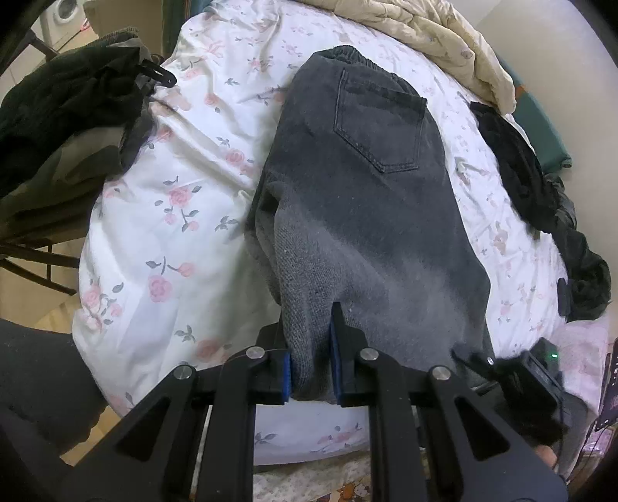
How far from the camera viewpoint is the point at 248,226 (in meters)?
0.21

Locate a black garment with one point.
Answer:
[518,170]

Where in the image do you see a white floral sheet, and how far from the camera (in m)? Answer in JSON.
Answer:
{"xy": [174, 173], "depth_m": 0.189}

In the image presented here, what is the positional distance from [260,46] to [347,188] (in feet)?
1.04

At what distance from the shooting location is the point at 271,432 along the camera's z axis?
15.1 centimetres

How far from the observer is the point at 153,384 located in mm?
131

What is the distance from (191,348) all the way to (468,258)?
1.045ft

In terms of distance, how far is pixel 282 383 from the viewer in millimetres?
67

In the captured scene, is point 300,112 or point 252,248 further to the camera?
point 300,112

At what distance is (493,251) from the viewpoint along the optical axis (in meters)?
0.33

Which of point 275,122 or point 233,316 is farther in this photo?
point 275,122

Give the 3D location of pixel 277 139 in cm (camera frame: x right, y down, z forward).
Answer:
(-3.3, -10.7, 21.6)

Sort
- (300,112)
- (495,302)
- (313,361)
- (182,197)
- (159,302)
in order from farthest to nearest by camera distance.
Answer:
(495,302) > (300,112) > (182,197) > (159,302) > (313,361)

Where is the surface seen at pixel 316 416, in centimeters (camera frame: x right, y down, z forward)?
(0.5, 14.5, 16.6)

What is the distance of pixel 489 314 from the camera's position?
28.9cm

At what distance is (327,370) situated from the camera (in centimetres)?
9.4

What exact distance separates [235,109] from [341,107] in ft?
0.43

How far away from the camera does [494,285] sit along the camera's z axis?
1.019 ft

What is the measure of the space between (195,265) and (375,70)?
382 millimetres

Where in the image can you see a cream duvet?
(443, 42)
